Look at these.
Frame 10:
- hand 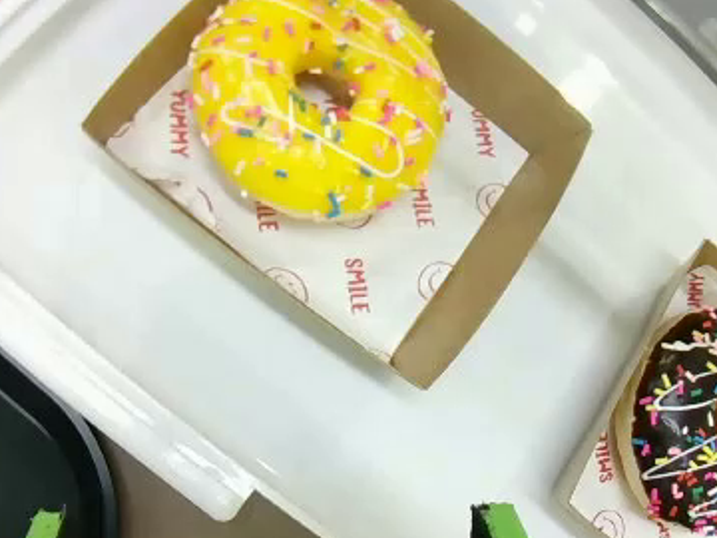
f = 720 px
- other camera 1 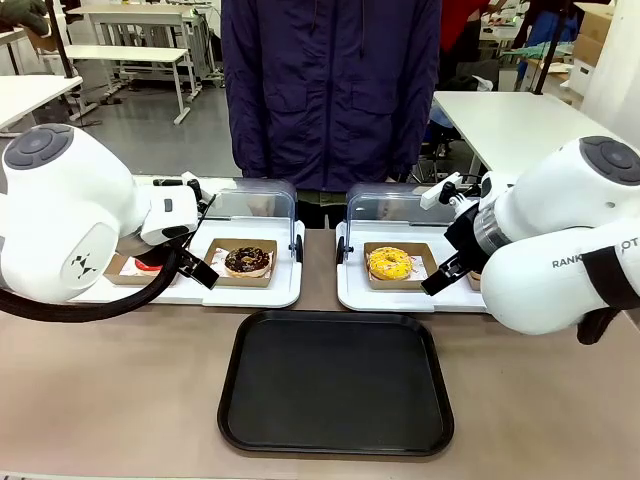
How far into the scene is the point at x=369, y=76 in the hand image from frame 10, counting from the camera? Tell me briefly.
9.7 inches from the camera.
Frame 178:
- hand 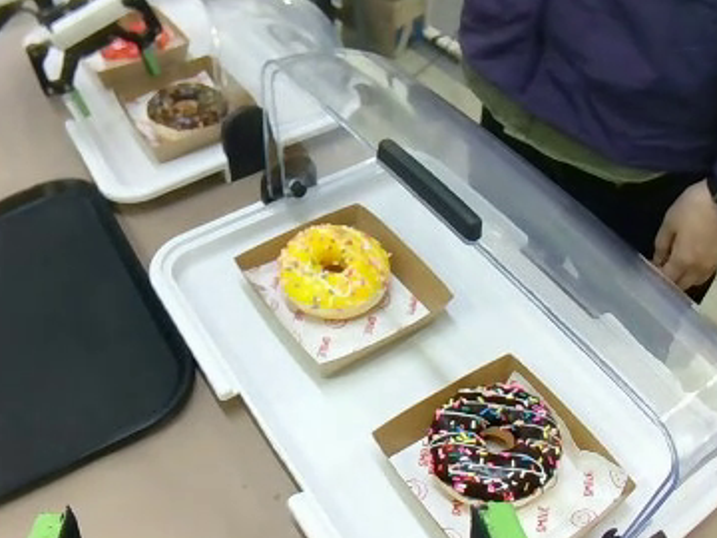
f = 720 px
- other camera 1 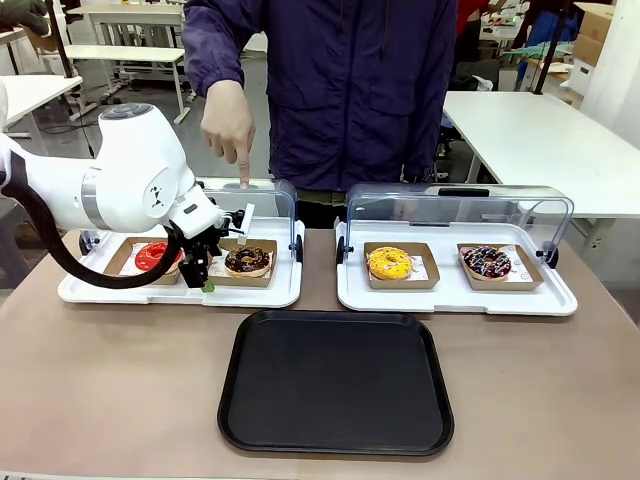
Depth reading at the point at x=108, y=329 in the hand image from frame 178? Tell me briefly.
Depth: 23.5 inches.
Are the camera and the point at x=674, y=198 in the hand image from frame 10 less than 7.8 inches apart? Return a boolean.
False
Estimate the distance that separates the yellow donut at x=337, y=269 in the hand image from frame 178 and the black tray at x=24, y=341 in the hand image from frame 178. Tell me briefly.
The distance is about 11.1 inches.
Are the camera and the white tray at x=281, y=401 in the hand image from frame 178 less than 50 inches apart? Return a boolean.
True
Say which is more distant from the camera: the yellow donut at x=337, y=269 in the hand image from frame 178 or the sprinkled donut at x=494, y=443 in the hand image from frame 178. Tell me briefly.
I think the yellow donut.
